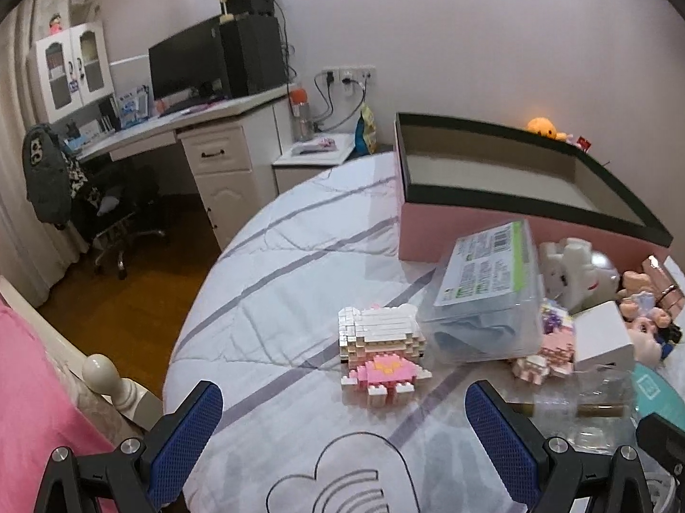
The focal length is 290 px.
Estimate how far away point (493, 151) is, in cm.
32.8
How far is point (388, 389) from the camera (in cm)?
13.2
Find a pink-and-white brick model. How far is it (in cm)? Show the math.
Pixel: (389, 377)
Edge pixels: (368, 406), (400, 356)
Size in pixels = sqrt((400 - 368)**2 + (406 - 356)**2) = 59 px
Physical size ~ 2.7 cm
Distance = focal length * physical size / size in pixels = 290 * 2.7 / 59 = 13.3 cm
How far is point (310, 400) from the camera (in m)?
0.137
